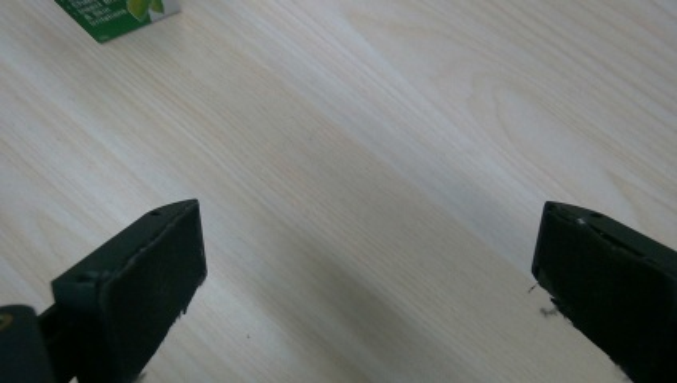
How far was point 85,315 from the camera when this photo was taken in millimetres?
56

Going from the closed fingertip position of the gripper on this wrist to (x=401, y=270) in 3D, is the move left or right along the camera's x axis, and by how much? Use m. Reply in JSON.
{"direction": "right", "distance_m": 0.021}

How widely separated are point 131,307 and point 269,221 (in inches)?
3.96

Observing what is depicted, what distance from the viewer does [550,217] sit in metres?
0.085

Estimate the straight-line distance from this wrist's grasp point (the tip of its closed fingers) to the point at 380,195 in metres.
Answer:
0.057

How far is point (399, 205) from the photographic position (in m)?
0.167

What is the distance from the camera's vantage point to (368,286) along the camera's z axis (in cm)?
15.9

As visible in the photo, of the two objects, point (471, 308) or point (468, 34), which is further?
point (468, 34)

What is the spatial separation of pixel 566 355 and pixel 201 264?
16.4 cm

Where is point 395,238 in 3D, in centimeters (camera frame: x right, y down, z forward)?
(2.7, 2.2, 16.4)

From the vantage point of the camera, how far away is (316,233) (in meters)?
0.163

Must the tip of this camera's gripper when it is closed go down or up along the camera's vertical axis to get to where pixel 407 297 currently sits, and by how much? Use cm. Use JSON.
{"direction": "down", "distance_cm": 4.2}

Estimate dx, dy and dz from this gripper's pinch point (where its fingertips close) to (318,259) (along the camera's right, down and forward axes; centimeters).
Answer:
(-1.8, 2.5, 4.8)

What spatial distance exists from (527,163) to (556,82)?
49 millimetres

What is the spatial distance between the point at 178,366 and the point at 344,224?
9.5cm

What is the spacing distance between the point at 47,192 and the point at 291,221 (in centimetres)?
11.6

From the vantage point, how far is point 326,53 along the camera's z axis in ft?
0.592

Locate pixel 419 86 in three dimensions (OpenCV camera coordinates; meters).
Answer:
(0.042, -0.054, 0.179)

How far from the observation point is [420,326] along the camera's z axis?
15.7 cm

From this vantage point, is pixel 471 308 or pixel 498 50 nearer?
pixel 471 308

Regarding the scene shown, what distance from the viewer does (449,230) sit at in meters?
0.166

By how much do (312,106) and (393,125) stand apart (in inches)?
1.65

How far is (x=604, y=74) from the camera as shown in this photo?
0.184 m

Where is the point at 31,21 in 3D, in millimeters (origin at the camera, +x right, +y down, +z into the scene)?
(-158, -87, 178)
